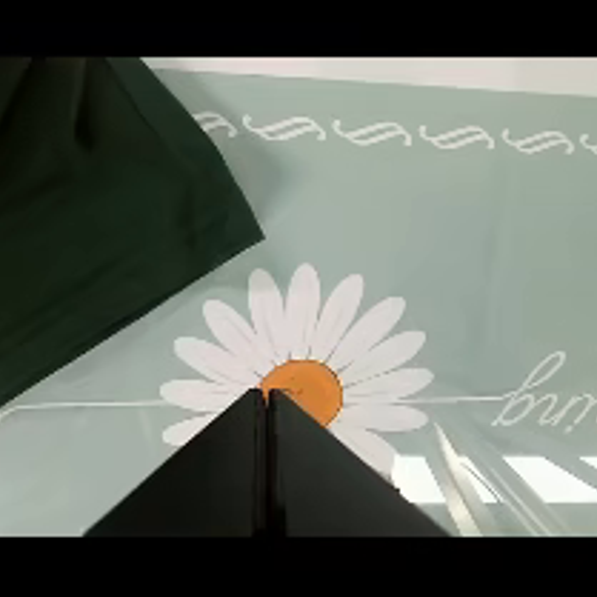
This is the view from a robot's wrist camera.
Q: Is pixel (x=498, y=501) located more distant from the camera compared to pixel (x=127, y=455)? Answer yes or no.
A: Yes
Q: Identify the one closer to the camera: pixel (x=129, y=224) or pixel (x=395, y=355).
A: Pixel (x=129, y=224)
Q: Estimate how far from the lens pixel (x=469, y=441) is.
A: 31.8 centimeters
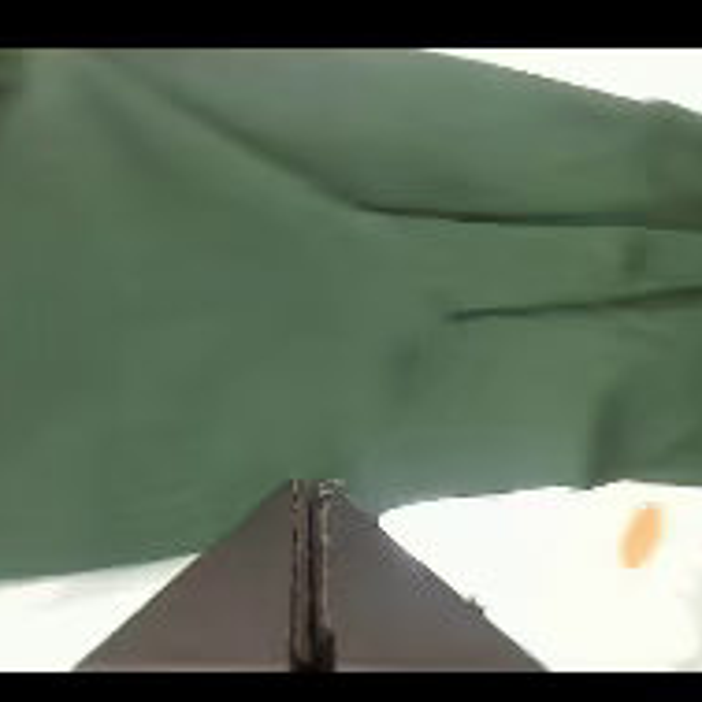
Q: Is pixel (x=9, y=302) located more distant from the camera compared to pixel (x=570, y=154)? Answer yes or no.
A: No
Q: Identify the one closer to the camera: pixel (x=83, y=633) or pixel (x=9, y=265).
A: Pixel (x=9, y=265)
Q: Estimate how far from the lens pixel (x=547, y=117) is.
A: 35.4 centimeters
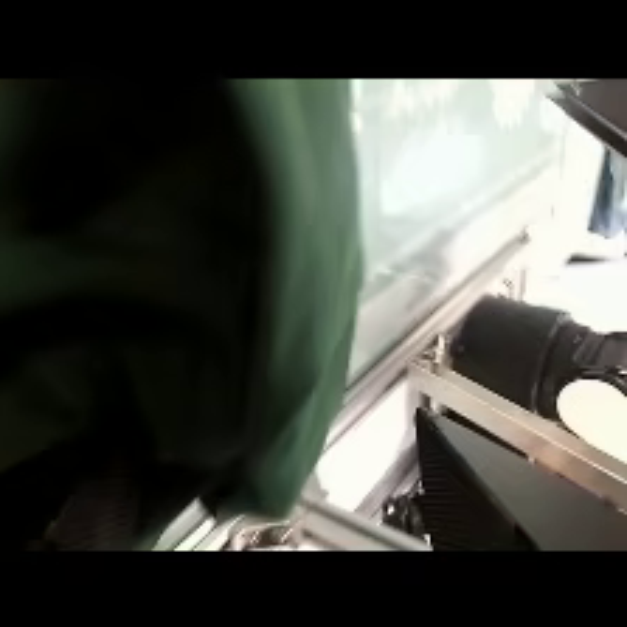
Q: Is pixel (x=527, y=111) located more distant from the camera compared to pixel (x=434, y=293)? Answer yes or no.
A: Yes
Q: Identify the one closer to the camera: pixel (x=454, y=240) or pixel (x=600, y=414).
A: Pixel (x=600, y=414)
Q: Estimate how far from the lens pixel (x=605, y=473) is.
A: 40.8 centimeters
